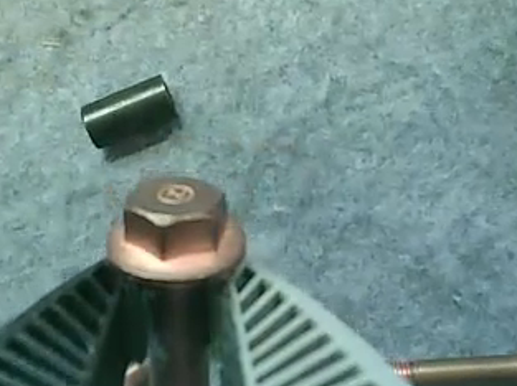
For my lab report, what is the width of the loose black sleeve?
1.9 centimetres

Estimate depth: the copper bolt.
10.9 centimetres

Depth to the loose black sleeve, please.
28.2 centimetres

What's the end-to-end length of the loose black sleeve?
3.5 centimetres

